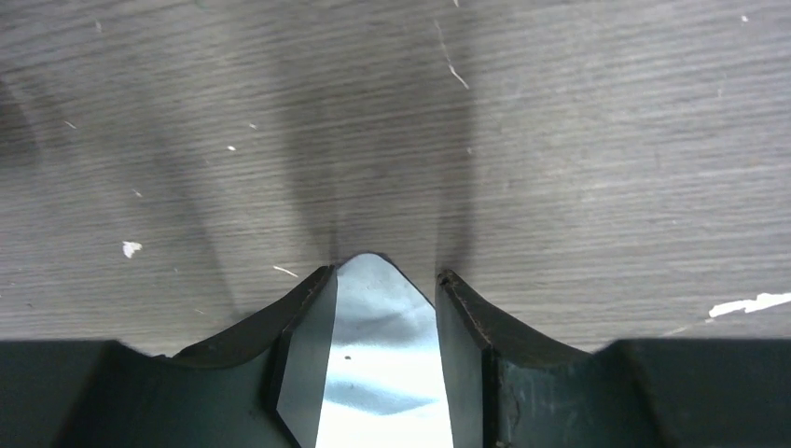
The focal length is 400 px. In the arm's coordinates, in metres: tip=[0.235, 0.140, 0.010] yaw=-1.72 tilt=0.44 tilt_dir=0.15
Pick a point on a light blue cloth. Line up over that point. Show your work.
Light blue cloth: pixel (385, 401)
Spot straight below the gripper: (383, 273)
Gap right in the image ≈ -0.001 m
Gap up in the image ≈ -0.073 m
Image right, in the arm's axes = (cos(yaw), sin(yaw)) = (cos(-1.72), sin(-1.72)) = (-0.149, -0.989)
Image up, in the arm's axes = (-sin(yaw), cos(yaw)) = (0.989, -0.149)
Move = gap right · image right + gap up · image up = -0.001 · (-0.149, -0.989) + (-0.073) · (0.989, -0.149) = (-0.072, 0.012) m
New position = tip + move = (0.235, 0.140) + (-0.072, 0.012) = (0.163, 0.152) m
Distance to move = √((-0.072)² + 0.012²) = 0.073 m
Lined up before the move (within 0.02 m)? 0.073 ≥ 0.02, so no
